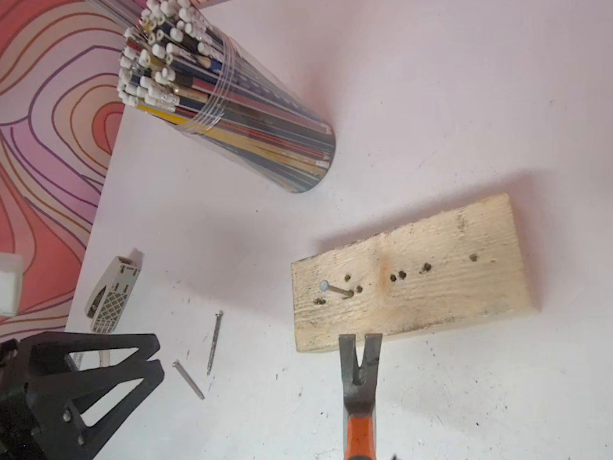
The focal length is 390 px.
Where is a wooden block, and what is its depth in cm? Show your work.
Position in the image: (412, 290)
Edge pixels: (395, 228), (417, 331)
Size in pixels = sqrt((417 - 395)^2 + (331 - 228)^2) = 105 px
Physical size: about 8.0 cm
Distance from the camera = focal length * physical size / size in pixels = 390 * 8.0 / 105 = 29.7 cm
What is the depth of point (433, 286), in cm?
29.7
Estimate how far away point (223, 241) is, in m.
0.49
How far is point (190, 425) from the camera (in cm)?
46.1
